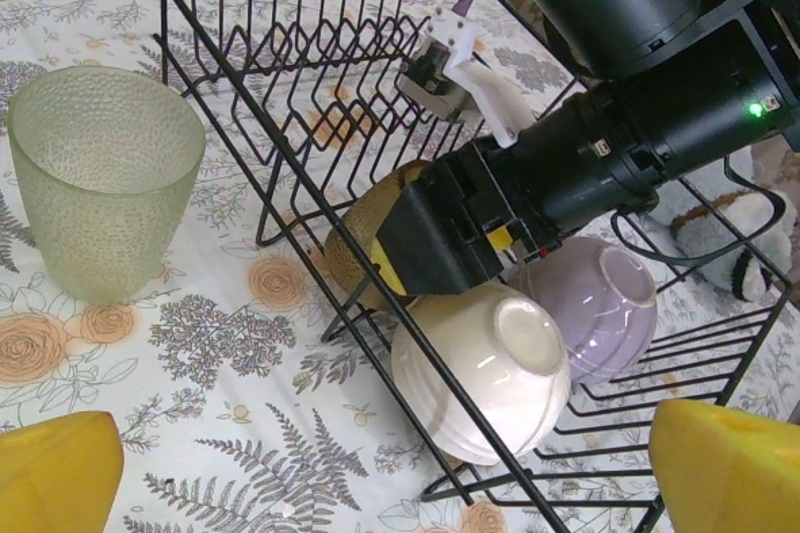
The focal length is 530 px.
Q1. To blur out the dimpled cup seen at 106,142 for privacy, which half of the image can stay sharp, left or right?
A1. right

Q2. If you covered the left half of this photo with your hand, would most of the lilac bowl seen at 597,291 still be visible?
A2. yes

